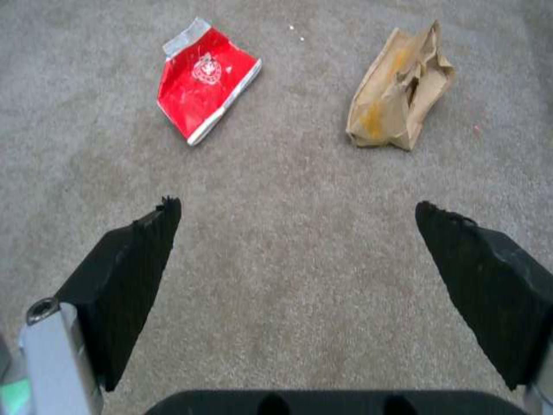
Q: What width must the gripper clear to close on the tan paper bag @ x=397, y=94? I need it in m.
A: 0.10 meters
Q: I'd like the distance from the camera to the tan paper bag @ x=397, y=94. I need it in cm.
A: 34 centimeters
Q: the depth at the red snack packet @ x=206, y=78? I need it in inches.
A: 15 inches
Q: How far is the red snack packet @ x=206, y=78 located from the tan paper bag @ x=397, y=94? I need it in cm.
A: 25 centimeters
